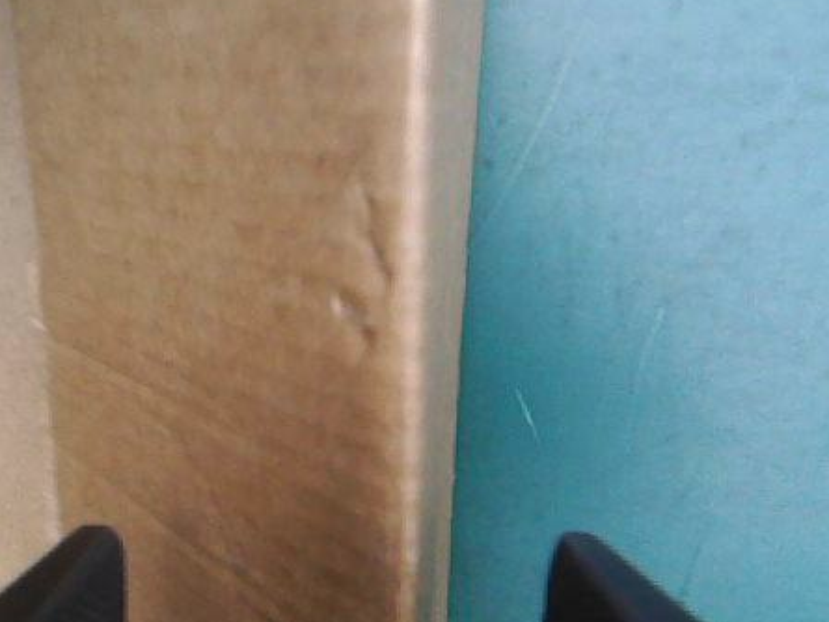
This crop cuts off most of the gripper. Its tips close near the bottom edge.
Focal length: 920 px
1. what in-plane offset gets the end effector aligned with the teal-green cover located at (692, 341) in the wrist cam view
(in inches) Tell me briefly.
Correction is 3.0 inches right and 0.2 inches up.
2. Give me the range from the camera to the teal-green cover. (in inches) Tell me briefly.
Maybe 7.7 inches.
